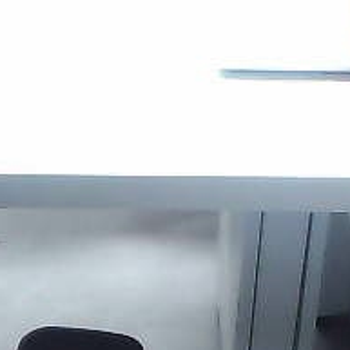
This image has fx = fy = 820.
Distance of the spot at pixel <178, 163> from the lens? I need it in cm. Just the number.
50.6
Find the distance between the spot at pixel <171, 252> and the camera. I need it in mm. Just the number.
1815
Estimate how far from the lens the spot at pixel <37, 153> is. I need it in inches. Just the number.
20.3
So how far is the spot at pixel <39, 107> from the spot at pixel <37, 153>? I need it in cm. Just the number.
7.2
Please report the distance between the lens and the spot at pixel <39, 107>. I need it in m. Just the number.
0.577
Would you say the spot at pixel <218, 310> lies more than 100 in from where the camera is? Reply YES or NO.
NO
